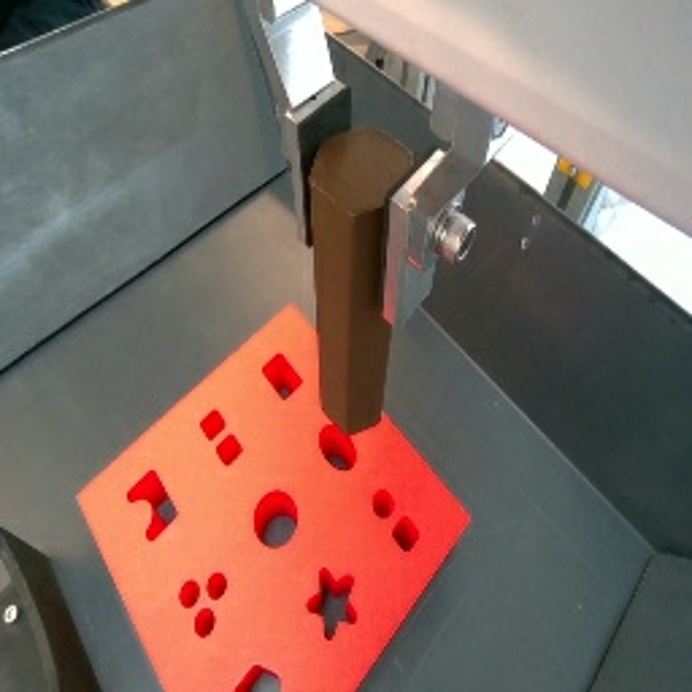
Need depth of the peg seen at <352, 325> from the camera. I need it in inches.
approx. 5.8in
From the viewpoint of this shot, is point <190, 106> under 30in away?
yes
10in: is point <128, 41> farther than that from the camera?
yes
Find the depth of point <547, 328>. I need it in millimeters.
approx. 386mm
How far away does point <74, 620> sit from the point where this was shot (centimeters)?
approx. 34.4cm
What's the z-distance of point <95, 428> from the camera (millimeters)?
approx. 416mm
